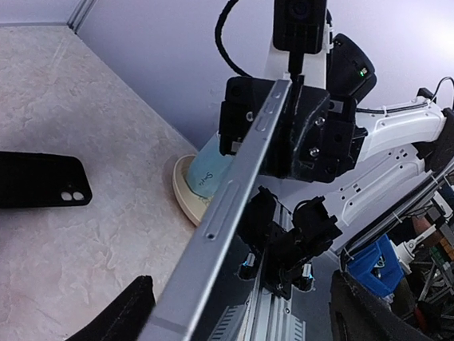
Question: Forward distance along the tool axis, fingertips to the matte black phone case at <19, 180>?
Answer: 0.158 m ahead.

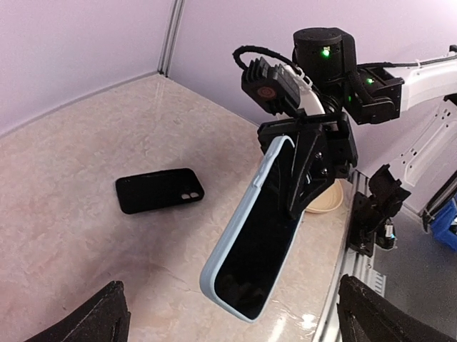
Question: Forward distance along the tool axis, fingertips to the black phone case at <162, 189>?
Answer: 0.317 m ahead.

